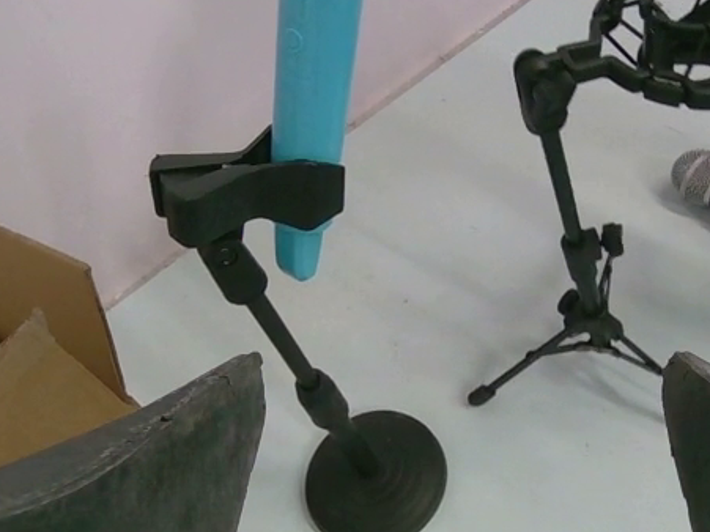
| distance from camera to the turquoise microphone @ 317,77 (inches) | 11.5 |
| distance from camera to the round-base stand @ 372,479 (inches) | 19.9 |
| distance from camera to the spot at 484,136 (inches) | 29.6 |
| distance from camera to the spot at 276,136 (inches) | 12.4 |
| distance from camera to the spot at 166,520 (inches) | 4.2 |
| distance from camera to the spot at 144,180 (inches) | 28.8 |
